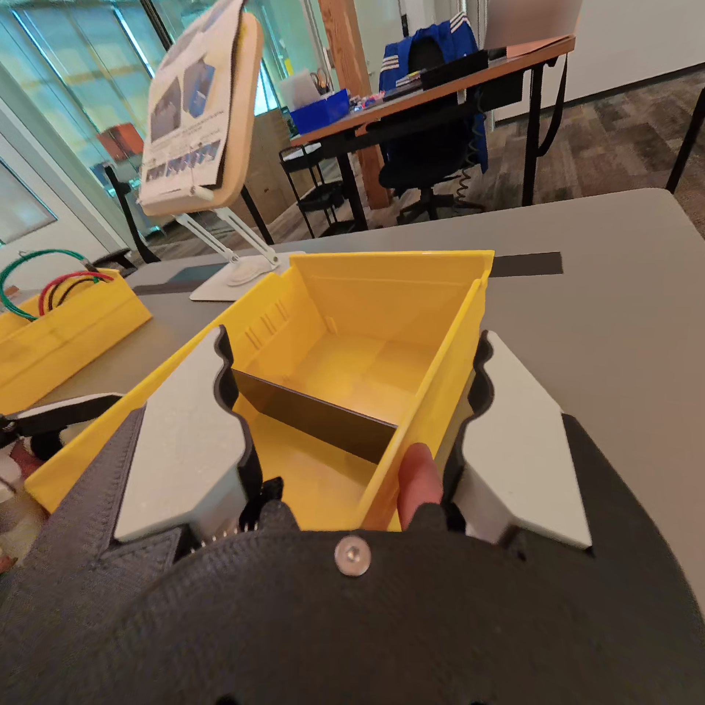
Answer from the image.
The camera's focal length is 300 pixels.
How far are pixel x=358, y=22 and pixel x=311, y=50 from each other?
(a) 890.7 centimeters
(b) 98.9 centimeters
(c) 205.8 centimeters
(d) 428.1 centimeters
b
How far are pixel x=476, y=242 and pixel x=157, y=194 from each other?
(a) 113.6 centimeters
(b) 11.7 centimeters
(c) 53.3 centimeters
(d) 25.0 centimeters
c
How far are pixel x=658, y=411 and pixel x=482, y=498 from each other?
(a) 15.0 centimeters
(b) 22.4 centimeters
b
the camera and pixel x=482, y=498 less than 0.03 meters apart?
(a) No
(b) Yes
a
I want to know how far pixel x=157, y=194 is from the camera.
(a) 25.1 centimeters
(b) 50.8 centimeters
b
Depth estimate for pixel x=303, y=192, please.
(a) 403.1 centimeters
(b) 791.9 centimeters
a
